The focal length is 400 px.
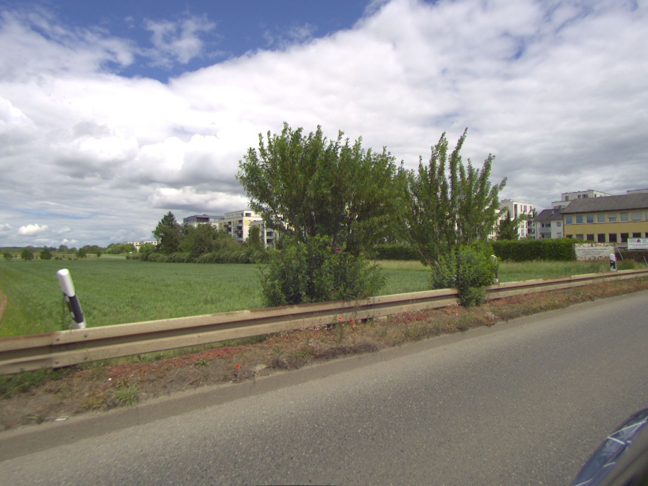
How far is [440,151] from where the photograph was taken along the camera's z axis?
796 centimetres

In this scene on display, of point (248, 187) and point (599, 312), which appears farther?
point (599, 312)

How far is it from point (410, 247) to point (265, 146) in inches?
152

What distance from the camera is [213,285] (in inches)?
1007

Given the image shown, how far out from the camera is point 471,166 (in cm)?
813

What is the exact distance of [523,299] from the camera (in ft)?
29.0

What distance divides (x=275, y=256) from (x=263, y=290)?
706 mm

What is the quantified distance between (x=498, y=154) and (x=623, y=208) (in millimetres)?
75155

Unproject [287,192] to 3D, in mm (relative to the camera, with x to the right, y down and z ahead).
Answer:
(-546, -728, 5944)

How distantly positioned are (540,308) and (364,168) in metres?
5.13

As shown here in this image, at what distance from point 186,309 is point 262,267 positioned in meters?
11.5

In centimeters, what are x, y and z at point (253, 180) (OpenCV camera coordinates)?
(-105, -89, 587)

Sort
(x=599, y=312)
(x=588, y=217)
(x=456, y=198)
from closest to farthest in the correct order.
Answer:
1. (x=456, y=198)
2. (x=599, y=312)
3. (x=588, y=217)

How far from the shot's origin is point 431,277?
26.1ft

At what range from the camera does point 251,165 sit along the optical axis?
5.85m

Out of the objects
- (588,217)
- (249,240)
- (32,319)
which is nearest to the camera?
(249,240)

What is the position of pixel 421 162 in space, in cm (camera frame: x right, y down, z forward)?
(221, -177, 929)

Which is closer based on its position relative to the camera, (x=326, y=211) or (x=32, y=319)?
(x=326, y=211)

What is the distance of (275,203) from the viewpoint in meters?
5.99

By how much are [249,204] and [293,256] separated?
104 cm

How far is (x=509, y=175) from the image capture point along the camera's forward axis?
8816mm

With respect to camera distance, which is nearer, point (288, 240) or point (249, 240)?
point (288, 240)

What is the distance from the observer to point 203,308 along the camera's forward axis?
15.7m
